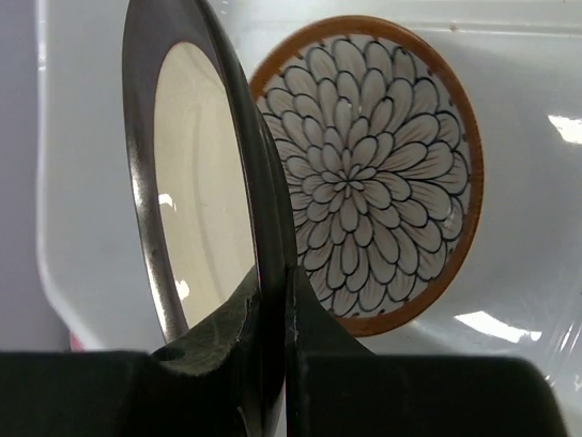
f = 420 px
How far away from the viewer does the spot at x=550, y=38 sit, in cm? Leave out the unit.
21
Straight-line distance, the spot at x=354, y=59 to the spot at x=242, y=130, in cm? Leave out the unit.
17
depth from camera for the spot at x=354, y=59
(in cm) Leave out the unit.
27
Can you see whether the spot at x=435, y=32 or the spot at x=141, y=269 is farther from the camera?
spot at x=141, y=269
I'd like the distance from the camera to the spot at x=426, y=121. (in cm) Leave out the unit.
24
Find the distance between the spot at x=194, y=169 and the camera. (in cm) Leave out the unit.
24
The spot at x=242, y=130 — depth, in cm? Leave out the unit.
12
